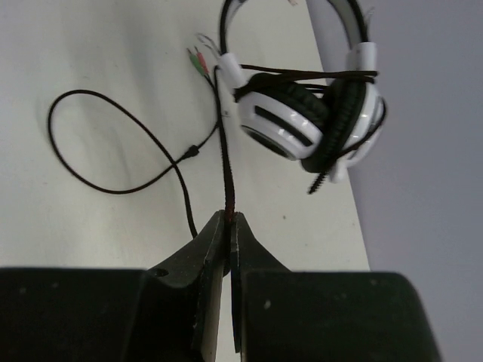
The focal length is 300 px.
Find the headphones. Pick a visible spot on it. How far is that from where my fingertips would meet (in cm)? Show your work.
Where the fingertips would meet: pixel (229, 218), depth ≈ 14.9 cm
Headphones: pixel (329, 132), depth ≈ 27.4 cm
Ahead = object depth − fingertip depth = 27.4 − 14.9 = 12.5 cm
Right of the fingertips ≈ 8.8 cm
Down from the fingertips ≈ -6.6 cm
Distance = √(ahead² + right² + down²) = √(12.5² + 8.8² + (-6.6)²) = 16.7 cm
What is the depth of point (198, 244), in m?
0.10
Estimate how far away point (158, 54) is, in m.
0.44
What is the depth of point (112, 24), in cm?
41.0
